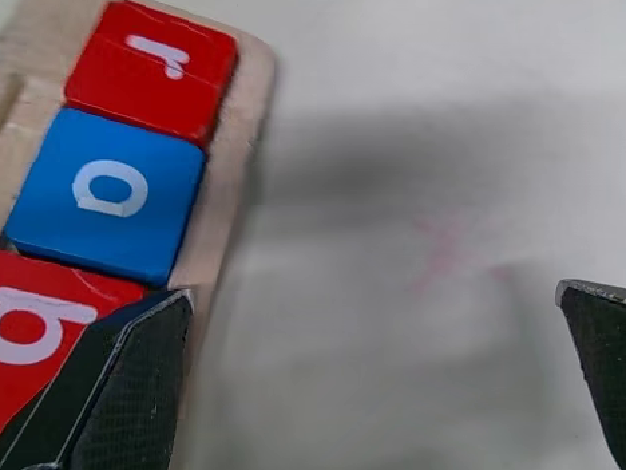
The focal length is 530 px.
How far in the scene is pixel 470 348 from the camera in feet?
0.399

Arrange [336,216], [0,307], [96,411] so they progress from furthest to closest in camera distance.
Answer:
[336,216], [0,307], [96,411]

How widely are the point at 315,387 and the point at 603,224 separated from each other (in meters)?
0.093

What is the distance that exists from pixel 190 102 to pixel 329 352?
0.063 m

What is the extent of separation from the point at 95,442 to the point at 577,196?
13.6cm

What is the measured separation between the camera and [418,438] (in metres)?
0.111

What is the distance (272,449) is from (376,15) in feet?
0.404

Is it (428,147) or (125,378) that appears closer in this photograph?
(125,378)

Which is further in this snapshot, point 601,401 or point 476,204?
point 476,204

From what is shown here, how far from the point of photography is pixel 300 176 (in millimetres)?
130

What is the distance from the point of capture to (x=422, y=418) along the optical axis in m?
0.113

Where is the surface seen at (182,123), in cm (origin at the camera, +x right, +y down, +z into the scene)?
(-2.8, -2.4, 11.5)

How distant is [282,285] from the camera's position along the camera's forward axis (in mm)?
118

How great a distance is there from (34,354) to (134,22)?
0.251ft

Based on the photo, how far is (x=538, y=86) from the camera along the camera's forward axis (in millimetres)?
161

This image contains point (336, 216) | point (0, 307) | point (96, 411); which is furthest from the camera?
point (336, 216)

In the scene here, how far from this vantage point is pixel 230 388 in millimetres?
106

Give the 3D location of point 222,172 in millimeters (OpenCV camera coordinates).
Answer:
(-20, -14, 120)

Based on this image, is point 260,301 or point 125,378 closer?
point 125,378

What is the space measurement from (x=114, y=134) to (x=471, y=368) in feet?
0.305

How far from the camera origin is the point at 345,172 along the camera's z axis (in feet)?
0.439

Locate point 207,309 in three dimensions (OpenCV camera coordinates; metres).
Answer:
(-0.022, 0.016, 0.110)

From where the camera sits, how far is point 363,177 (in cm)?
13.4
